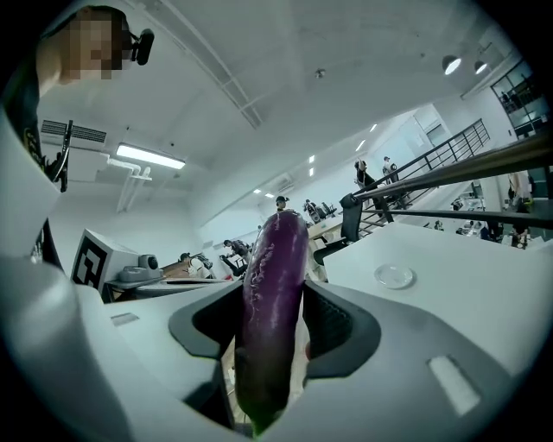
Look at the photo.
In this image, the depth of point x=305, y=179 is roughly 20.1 ft.
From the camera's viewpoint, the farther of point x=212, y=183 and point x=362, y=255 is point x=212, y=183.
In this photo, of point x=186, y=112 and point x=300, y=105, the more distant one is point x=300, y=105.
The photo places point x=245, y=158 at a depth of 9.3 ft.
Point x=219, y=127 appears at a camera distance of 7.2 ft.
